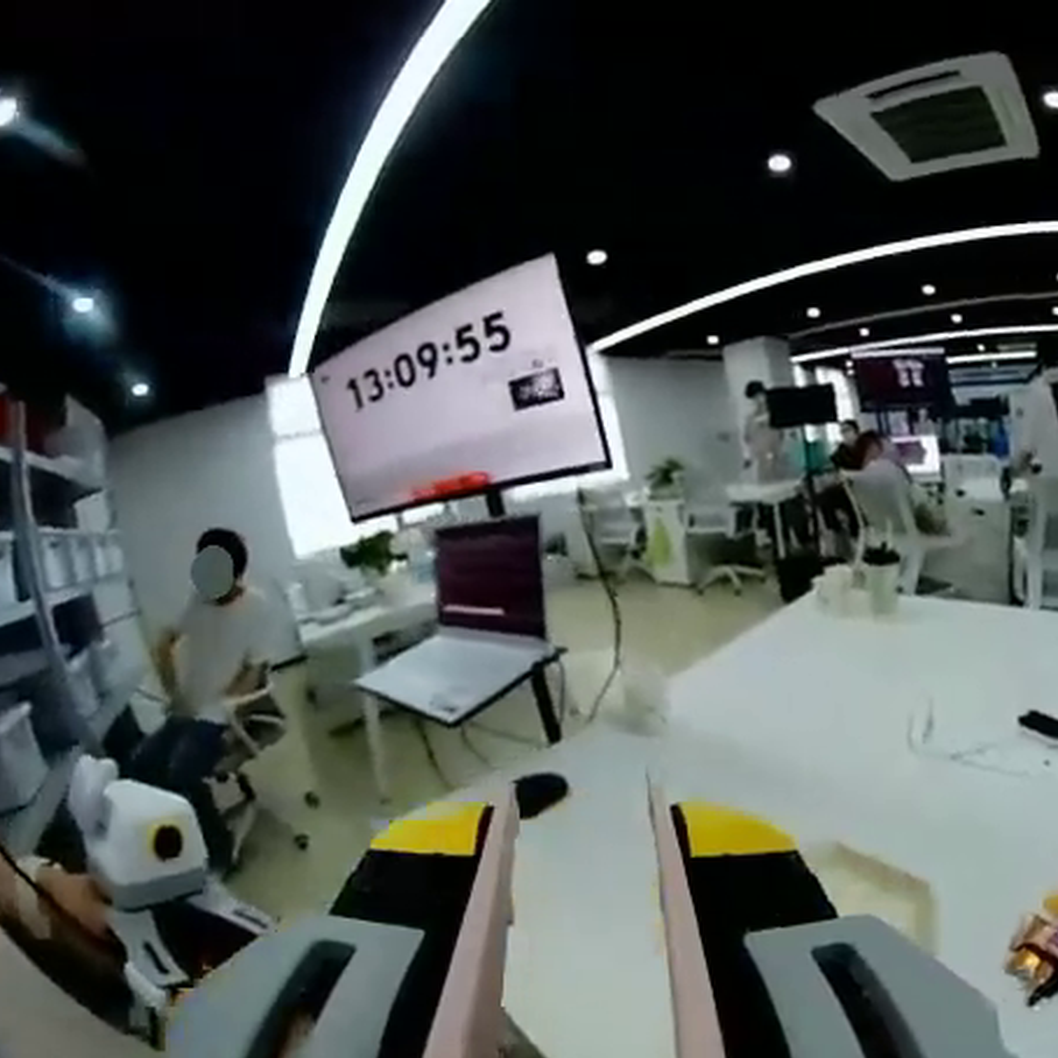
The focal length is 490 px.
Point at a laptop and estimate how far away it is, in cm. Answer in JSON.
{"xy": [490, 639], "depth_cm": 96.0}
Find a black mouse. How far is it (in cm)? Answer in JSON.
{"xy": [541, 791], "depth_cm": 61.7}
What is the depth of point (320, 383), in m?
0.855
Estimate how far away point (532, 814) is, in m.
0.591
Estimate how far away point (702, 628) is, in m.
3.184
